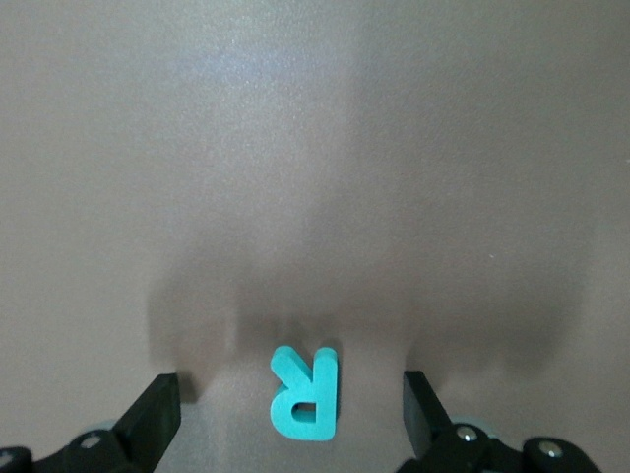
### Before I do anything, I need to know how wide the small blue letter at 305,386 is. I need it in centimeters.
It measures about 2.2 cm.

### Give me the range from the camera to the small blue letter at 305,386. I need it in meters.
Close to 0.144 m.

